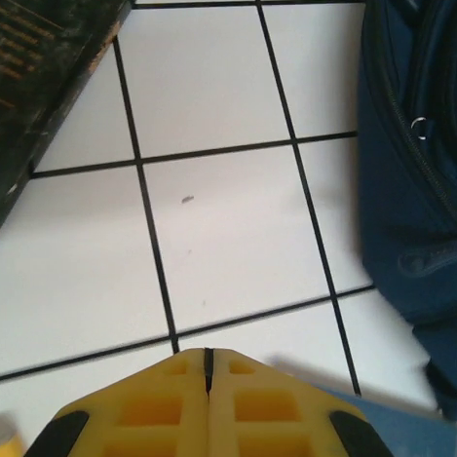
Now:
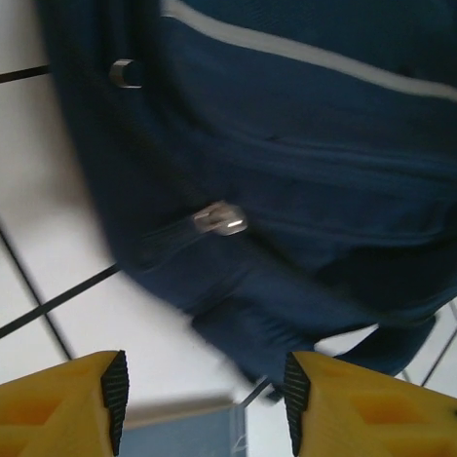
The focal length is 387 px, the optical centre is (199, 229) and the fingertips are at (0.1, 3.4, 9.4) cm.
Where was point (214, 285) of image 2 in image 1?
out of view
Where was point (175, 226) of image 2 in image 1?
[442, 246]
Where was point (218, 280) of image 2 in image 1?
out of view
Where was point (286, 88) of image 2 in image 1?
out of view
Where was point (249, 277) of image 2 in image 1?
out of view
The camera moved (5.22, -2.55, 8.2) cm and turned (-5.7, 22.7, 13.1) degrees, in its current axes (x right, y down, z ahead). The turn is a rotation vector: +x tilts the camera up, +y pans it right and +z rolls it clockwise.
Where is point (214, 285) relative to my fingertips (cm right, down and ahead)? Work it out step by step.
Match in image 1: out of view, so can't triangulate
Estimated depth ≈ 16.3 cm
Right of the camera = (x − centre x) × depth / focal length = (214 − 199) × 16.3 / 387 = 0.6 cm
Down from the camera = (y − centre y) × depth / focal length = (285 − 229) × 16.3 / 387 = 2.4 cm
From the fingertips = (right, down, depth) − fingertips = (0.6, 2.4, 16.3) − (0.1, 3.4, 9.4) = (0.5, -1.0, 6.9) cm
Would the fingertips close on that exact spot? no
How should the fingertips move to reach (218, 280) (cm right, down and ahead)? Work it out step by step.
Match in image 1: out of view, so can't triangulate
Estimated depth ≈ 16.1 cm
Right of the camera = (x − centre x) × depth / focal length = (218 − 199) × 16.1 / 387 = 0.8 cm
Down from the camera = (y − centre y) × depth / focal length = (280 − 229) × 16.1 / 387 = 2.1 cm
From the fingertips = (right, down, depth) − fingertips = (0.8, 2.1, 16.1) − (0.1, 3.4, 9.4) = (0.7, -1.3, 6.7) cm
Would the fingertips close on that exact spot? no
